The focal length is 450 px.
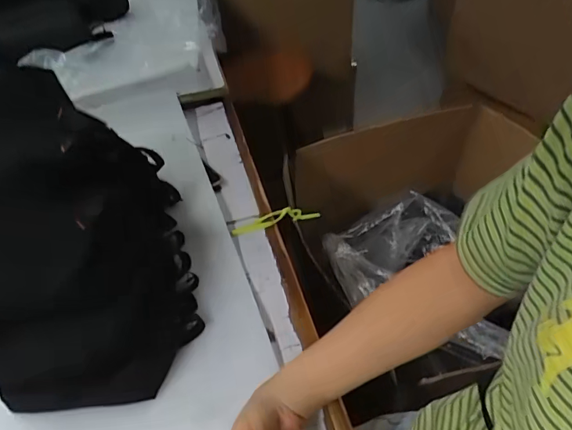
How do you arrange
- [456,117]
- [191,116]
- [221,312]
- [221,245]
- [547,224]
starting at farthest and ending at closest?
[456,117]
[191,116]
[221,245]
[221,312]
[547,224]

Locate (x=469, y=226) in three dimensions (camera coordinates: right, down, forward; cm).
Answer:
(15.5, 1.0, 38.6)

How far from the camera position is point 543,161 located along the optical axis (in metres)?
0.30

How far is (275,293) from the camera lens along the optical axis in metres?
0.58

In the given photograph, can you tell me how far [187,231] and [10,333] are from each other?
257mm

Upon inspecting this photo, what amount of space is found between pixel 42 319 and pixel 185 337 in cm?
15.0

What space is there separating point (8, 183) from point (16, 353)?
16.2 cm

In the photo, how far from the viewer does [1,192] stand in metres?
0.40

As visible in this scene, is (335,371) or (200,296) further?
(200,296)

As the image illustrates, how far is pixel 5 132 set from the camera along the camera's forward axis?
43.7cm

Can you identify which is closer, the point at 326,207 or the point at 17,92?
the point at 17,92

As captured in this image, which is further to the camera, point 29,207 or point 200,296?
point 200,296

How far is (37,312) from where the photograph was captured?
0.42 m

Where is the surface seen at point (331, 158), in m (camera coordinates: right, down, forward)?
(0.109, -0.135, 1.084)

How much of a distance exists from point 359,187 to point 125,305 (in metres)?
0.84

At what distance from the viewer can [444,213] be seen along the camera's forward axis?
42.33 inches

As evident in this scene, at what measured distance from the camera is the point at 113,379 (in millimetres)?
466

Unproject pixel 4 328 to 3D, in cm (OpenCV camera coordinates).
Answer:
(-26.4, 10.6, 41.8)

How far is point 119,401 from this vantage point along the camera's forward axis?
18.36 inches

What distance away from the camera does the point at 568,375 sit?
10.48 inches

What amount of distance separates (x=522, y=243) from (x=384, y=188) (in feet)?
3.03

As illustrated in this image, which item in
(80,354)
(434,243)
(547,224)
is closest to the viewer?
(547,224)

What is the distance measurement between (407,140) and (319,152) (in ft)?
0.92
